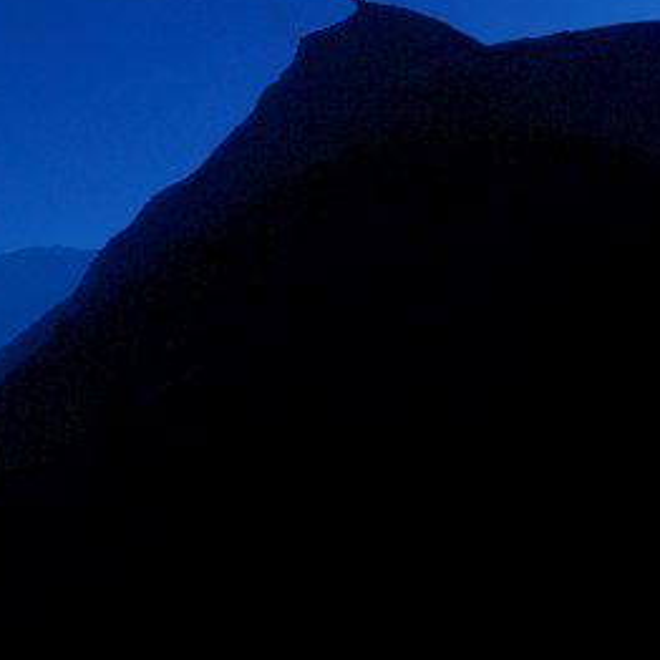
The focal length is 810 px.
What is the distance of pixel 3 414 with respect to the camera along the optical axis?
62.1 ft

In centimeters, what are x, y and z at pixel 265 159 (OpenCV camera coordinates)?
(-276, -727, 3384)

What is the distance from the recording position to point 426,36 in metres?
34.7

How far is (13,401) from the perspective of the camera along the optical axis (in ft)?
62.2

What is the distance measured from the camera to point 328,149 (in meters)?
22.7

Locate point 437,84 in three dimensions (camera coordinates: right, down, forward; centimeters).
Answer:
(330, -755, 2384)

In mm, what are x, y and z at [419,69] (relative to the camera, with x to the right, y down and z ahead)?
(3679, -10721, 31815)

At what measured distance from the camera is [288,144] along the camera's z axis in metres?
33.5

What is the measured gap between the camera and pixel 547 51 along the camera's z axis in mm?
26911

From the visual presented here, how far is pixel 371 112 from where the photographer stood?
23907mm

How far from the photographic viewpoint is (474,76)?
24.2 m

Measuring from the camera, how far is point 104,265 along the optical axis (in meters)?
51.5
